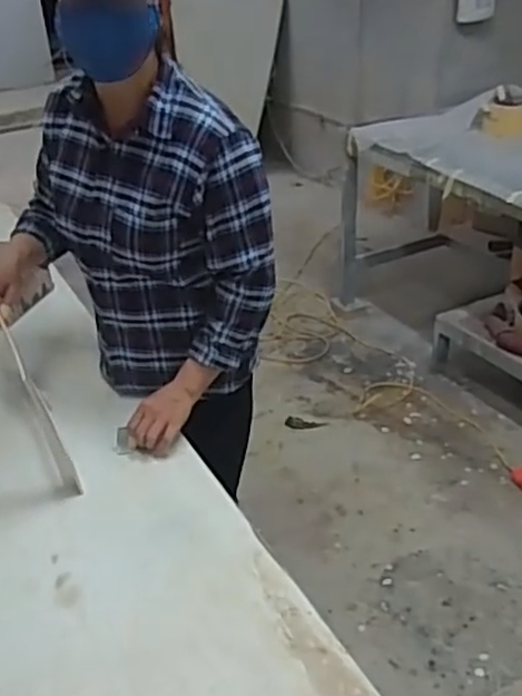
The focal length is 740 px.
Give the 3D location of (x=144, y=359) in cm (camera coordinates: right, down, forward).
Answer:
(-23.1, 2.4, 145.7)

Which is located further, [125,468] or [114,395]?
[114,395]

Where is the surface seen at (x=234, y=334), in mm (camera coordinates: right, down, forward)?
(-49, -22, 1361)

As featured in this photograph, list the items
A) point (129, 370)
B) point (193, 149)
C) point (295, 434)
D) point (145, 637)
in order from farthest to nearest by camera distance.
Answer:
point (295, 434), point (129, 370), point (193, 149), point (145, 637)

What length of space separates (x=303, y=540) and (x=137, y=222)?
49.63 inches

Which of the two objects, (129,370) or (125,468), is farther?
(129,370)

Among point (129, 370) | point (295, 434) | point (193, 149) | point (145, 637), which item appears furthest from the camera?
point (295, 434)

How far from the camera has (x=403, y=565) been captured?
82.95 inches

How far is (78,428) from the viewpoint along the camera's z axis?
1.43 metres

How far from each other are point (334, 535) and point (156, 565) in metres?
1.22

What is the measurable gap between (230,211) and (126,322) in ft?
1.03

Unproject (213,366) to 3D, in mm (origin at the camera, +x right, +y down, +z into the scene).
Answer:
(-92, 38, 1416)

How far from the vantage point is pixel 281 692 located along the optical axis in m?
0.90

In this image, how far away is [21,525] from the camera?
1.19m

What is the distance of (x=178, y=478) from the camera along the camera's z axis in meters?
1.27

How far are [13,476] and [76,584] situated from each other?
12.21 inches

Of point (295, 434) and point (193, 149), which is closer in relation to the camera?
point (193, 149)

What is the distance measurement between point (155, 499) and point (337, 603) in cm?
97.2

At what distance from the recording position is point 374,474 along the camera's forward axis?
97.32 inches

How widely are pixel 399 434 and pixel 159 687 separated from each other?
74.17 inches

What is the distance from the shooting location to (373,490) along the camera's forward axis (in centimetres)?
240.4

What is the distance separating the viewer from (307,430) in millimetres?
2748

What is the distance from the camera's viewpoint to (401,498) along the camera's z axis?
2.36 metres
